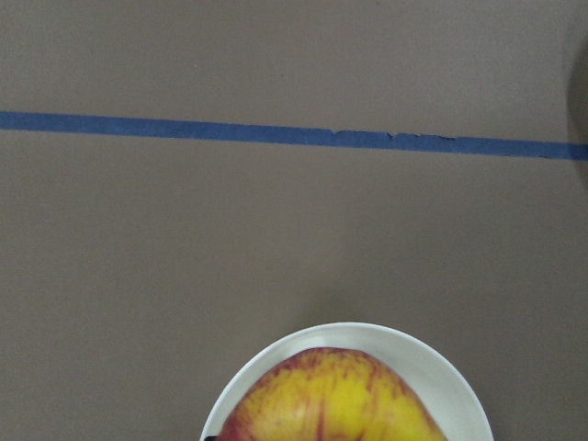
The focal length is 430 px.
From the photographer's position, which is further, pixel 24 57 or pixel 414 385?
pixel 24 57

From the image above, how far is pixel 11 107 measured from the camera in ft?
0.731

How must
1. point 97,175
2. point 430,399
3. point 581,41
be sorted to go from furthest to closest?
point 581,41, point 97,175, point 430,399

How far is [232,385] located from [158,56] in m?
0.173

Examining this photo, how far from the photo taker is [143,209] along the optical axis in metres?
0.222

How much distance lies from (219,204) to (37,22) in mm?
140

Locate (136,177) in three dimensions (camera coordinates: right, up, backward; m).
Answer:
(-0.082, 0.023, -0.223)

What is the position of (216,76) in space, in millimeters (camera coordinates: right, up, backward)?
(-42, 79, -232)

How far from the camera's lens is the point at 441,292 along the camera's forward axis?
22.6cm

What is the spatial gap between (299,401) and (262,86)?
161 mm

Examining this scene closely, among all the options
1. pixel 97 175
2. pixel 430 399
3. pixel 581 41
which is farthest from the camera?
pixel 581 41

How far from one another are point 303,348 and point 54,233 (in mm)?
139

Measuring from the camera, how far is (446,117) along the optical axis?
23.8 cm

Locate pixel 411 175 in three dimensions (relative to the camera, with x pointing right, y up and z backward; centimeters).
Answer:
(6.4, 2.5, -23.3)

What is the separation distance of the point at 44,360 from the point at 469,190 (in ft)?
0.777

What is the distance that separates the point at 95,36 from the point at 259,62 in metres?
0.090

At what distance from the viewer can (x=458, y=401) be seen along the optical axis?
19.8 cm

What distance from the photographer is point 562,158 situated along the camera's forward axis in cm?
24.0

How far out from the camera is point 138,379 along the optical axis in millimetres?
212

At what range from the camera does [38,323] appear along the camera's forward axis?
212 mm

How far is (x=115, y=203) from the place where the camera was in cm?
22.1

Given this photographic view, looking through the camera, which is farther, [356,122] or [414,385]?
[356,122]

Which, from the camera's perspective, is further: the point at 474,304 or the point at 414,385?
the point at 474,304
